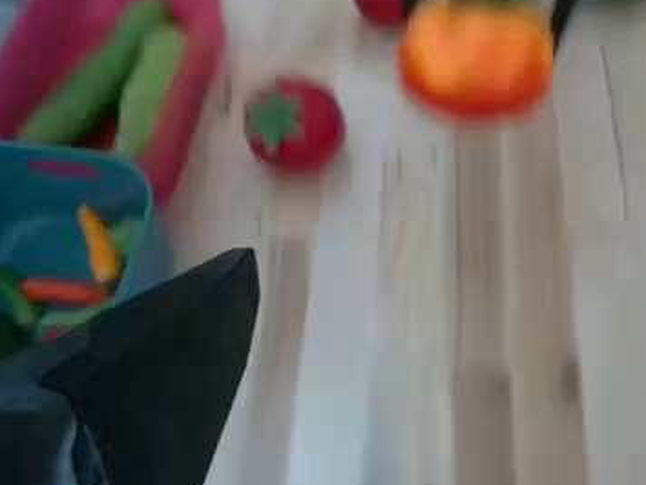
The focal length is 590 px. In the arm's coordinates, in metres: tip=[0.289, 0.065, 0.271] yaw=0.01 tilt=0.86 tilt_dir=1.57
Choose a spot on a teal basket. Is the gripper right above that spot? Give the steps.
Teal basket: at (8, 190)
Where the gripper would land: (428, 437)
Offset right in the picture ≈ -0.267 m
Offset up in the picture ≈ 0.139 m
Picture right, in the arm's axes = (cos(yaw), sin(yaw)) = (cos(0.01), sin(0.01)) = (1.000, 0.010)
Picture up, in the arm's axes = (-sin(yaw), cos(yaw)) = (-0.010, 1.000)
Move = offset right * picture right + offset up * picture up = -0.267 * (1.000, 0.010) + 0.139 * (-0.010, 1.000) = (-0.268, 0.136) m
New position = tip + move = (0.289, 0.065) + (-0.268, 0.136) = (0.021, 0.201) m
Distance to move = sqrt((-0.268)^2 + 0.136^2) = 0.301 m
Lined up (within 0.02 m)? 0.301 >= 0.02, so no
